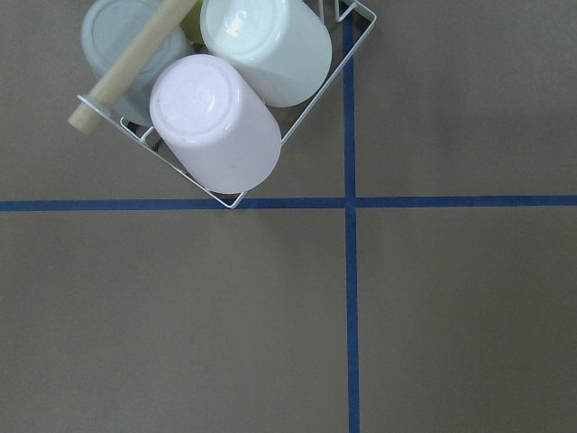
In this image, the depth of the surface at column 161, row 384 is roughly 15.2 inches.
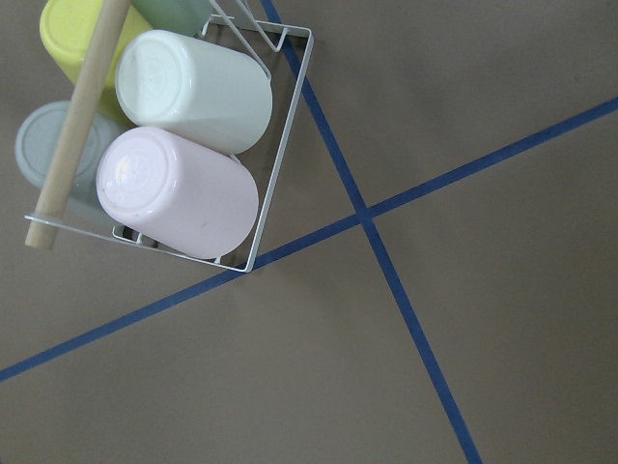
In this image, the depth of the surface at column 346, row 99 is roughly 15.7 inches.
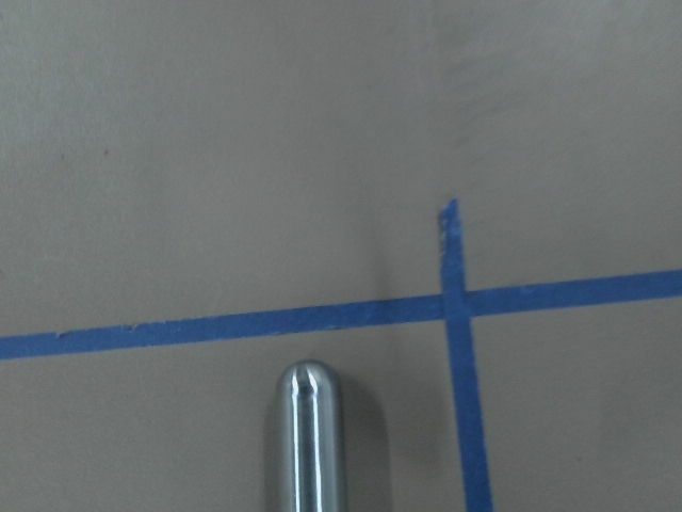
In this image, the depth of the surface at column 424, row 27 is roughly 8.1 inches.
